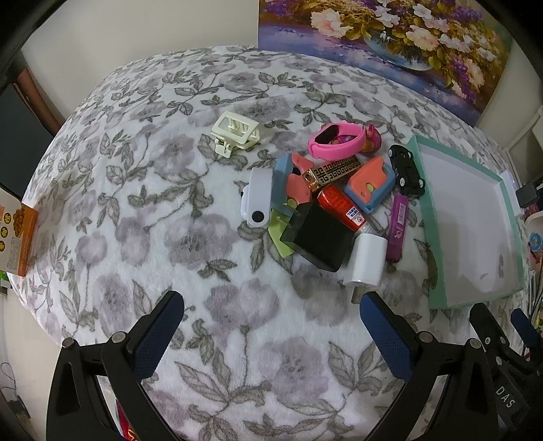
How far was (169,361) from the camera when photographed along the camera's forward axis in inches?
6.27

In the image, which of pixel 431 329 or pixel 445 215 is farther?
pixel 445 215

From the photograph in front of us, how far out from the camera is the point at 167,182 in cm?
22.0

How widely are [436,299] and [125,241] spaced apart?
0.35 m

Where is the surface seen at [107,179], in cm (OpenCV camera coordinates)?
(-23.2, -7.6, 22.3)

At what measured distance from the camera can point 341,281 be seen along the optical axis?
0.19 metres

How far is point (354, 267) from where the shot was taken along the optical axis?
0.520 feet

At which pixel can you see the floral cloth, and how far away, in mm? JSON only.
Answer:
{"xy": [136, 190], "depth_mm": 217}

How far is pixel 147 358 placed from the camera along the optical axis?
0.207 feet

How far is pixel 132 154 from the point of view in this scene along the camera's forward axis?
235mm

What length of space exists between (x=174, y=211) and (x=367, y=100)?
1.072 feet

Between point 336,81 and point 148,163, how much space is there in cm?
34.2

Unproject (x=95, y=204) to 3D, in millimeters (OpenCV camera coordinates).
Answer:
(-242, -40, 212)

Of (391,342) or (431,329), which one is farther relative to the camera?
(431,329)

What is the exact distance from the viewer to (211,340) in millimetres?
169

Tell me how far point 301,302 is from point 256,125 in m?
0.19

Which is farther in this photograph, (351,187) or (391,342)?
(351,187)

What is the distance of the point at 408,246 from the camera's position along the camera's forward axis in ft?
0.66
